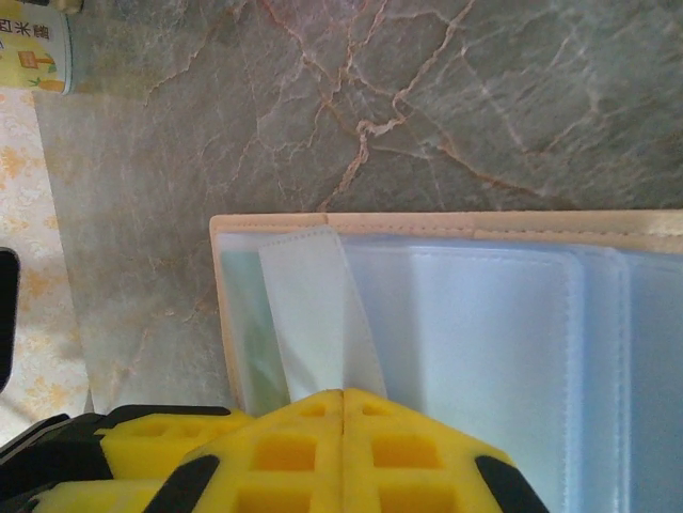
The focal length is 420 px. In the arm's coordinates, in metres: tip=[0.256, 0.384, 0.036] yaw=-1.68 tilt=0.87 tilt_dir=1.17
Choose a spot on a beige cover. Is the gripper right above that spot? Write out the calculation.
Beige cover: pixel (646, 230)
Spot straight below the gripper: (377, 394)
Error right in the picture ≈ 0.046 m
Error up in the picture ≈ 0.044 m
Picture right, in the arm's axes = (cos(yaw), sin(yaw)) = (cos(-1.68), sin(-1.68)) = (-0.109, -0.994)
Picture up, in the arm's axes = (-sin(yaw), cos(yaw)) = (0.994, -0.109)
Move = error right · picture right + error up · picture up = 0.046 · (-0.109, -0.994) + 0.044 · (0.994, -0.109) = (0.039, -0.051) m
New position = tip + move = (0.256, 0.384) + (0.039, -0.051) = (0.295, 0.333) m
Length of the move = √(0.039² + (-0.051)²) = 0.064 m
Lined up (within 0.02 m)? 0.064 ≥ 0.02, so no
